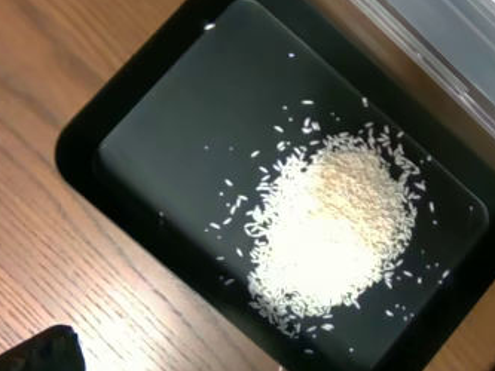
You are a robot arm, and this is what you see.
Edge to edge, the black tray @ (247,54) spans 20.3 centimeters.
